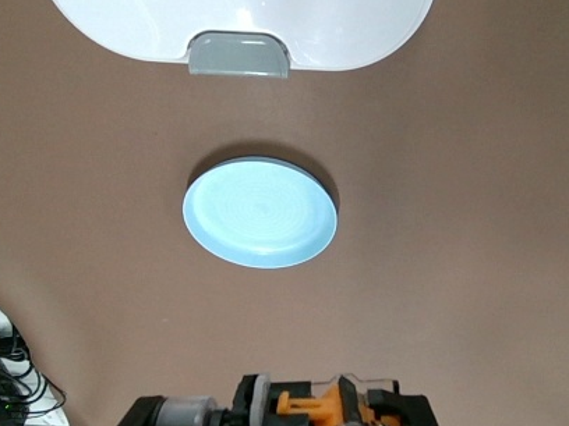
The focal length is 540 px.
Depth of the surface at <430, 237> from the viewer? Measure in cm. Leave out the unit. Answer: 69.8
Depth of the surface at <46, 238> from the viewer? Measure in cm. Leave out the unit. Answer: 74.8
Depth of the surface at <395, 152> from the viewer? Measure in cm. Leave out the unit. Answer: 60.0
